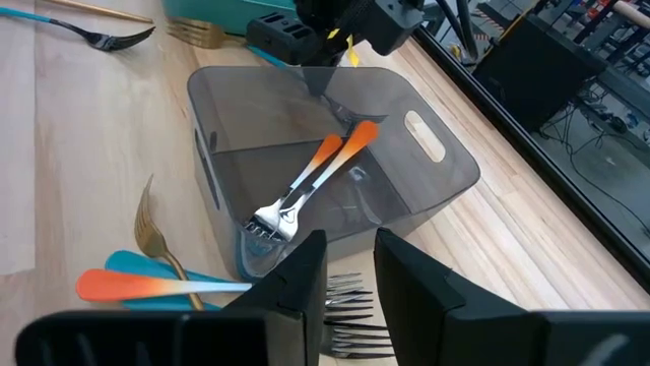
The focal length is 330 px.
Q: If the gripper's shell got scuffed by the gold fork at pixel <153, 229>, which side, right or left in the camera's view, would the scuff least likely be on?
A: right
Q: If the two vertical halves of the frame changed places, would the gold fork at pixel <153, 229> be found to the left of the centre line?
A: no
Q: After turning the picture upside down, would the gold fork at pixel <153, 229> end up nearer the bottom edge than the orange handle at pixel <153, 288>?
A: yes
